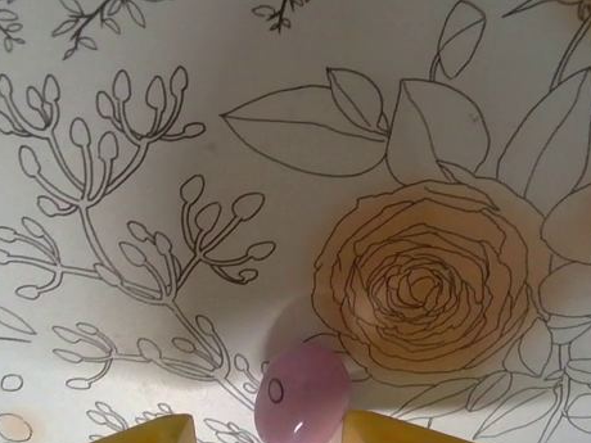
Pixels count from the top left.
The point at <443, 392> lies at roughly 96 mm from the camera.
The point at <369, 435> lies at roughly 78 mm from the camera.
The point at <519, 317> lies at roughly 89 mm from the camera.
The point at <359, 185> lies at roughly 82 mm from the camera.
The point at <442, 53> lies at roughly 74 mm from the camera.
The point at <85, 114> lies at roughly 81 mm from the camera.
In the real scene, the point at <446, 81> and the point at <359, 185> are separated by 20 mm, point to point.
